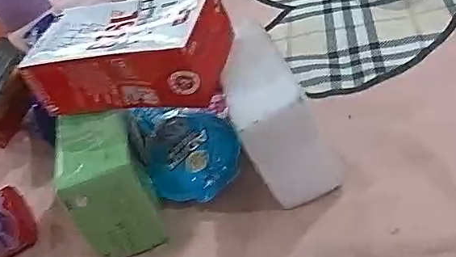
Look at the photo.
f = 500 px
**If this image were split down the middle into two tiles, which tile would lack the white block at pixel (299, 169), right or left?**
Left.

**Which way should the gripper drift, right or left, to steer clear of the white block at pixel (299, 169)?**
Left.

